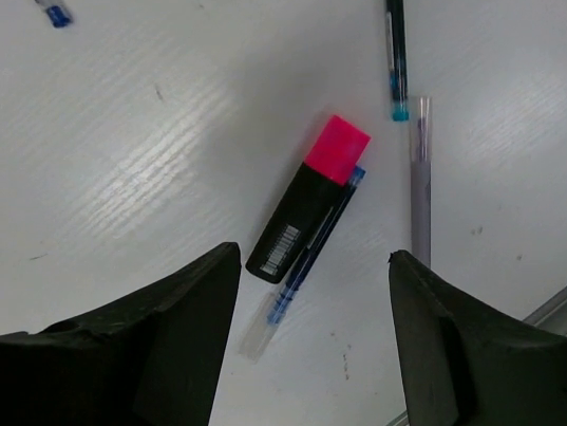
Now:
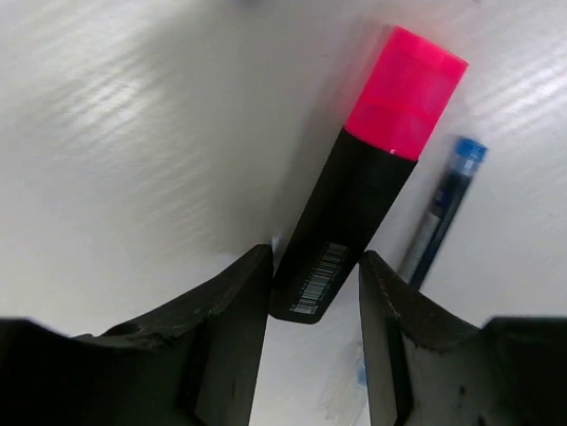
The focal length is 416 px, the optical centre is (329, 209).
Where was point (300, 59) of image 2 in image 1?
[106, 57]
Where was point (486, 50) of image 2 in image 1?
[218, 32]
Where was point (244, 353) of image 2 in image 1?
on the gripper
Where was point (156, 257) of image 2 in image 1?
[47, 197]
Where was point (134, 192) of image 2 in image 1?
[25, 153]
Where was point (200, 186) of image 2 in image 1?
[65, 144]
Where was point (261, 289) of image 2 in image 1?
on the gripper
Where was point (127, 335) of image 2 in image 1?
on the gripper
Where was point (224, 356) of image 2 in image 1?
on the gripper
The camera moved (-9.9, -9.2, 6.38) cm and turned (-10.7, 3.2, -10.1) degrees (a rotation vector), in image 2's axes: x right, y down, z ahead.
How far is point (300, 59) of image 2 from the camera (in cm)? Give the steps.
Match in image 1: (106, 57)
Lens distortion: small
Without the rotation = (106, 57) rotated by (10.7, -3.2, 10.1) degrees = (92, -91)
Shift in x = 92 - 300 = -208 px
Pixels from centre = 92 - 329 = -237 px
Depth = (focal length * move right - pixels from centre * move ahead) / shift = (416 * (-9.9) - (-237) * 6.38) / (-208) = (-4118.4 - (-1512.06)) / (-208) = -2606.34 / (-208) = 12.5 cm
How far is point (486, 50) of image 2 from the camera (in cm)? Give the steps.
Match in image 1: (218, 32)
Lens distortion: small
Without the rotation = (218, 32) rotated by (10.7, -3.2, 10.1) degrees = (223, -95)
Shift in x = 223 - 486 = -263 px
Pixels from centre = 223 - 329 = -106 px
Depth = (focal length * move right - pixels from centre * move ahead) / shift = (416 * (-9.9) - (-106) * 6.38) / (-263) = (-4118.4 - (-676.28)) / (-263) = -3442.12 / (-263) = 13.1 cm
